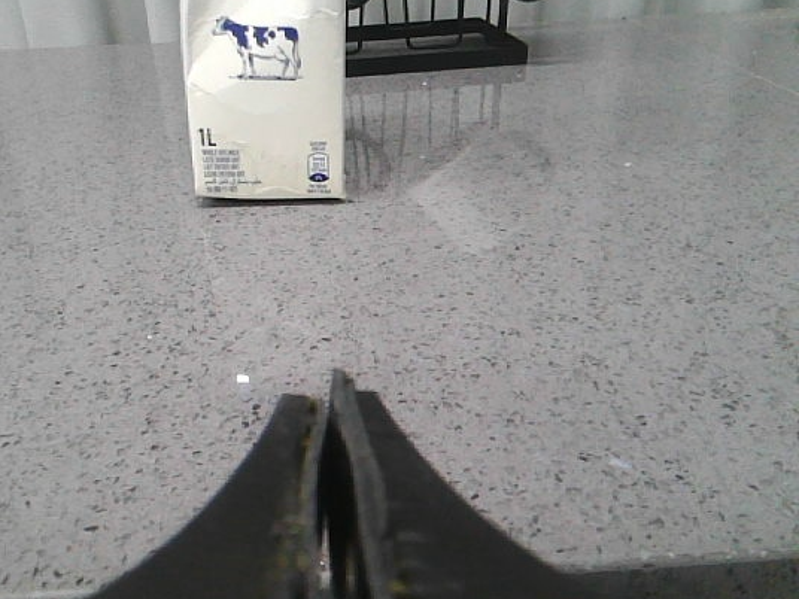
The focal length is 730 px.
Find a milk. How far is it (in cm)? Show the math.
Pixel: (260, 11)
Endpoints: (184, 73), (343, 73)
Span in the image = 343 - 184 = 159 px
Actual span ≈ 7.2 cm
Depth = focal length · actual span / span in the image = 730 · 7.2 / 159 = 33.1 cm
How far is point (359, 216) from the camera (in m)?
0.34
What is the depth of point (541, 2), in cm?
73.3
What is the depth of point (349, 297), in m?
0.28
